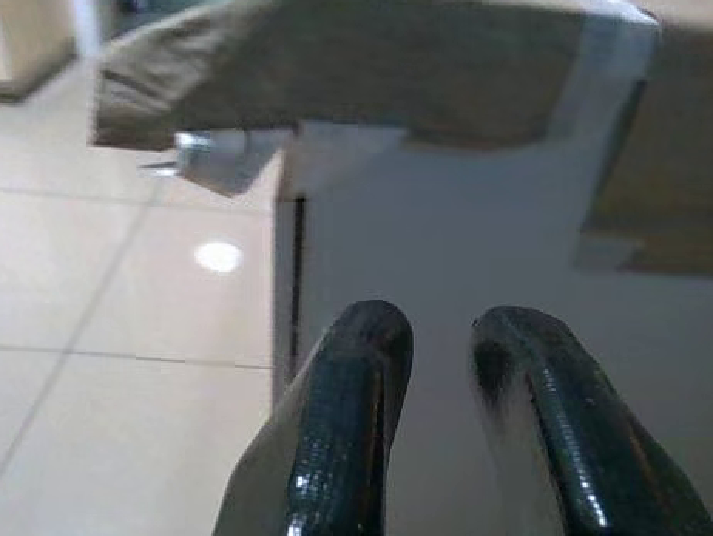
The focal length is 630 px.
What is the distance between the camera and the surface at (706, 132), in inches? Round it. Looking through the camera, the surface at (706, 132) is about 16 inches away.
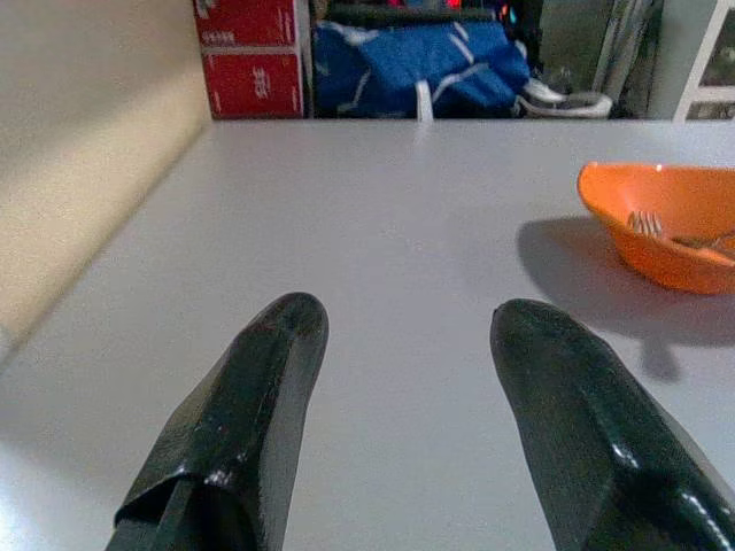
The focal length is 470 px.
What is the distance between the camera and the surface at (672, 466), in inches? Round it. Looking through the camera, the surface at (672, 466) is about 2 inches away.
